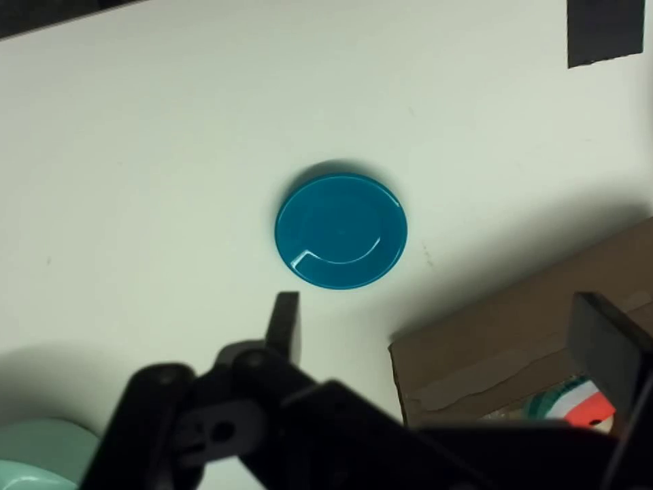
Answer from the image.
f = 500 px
the spot at pixel (288, 380) distance to camera - 4.2 in
the spot at pixel (49, 332) camera distance - 16.7 in
lens-to-spot at pixel (417, 220) distance - 15.2 in
camera range to the spot at pixel (183, 442) - 4.0 in
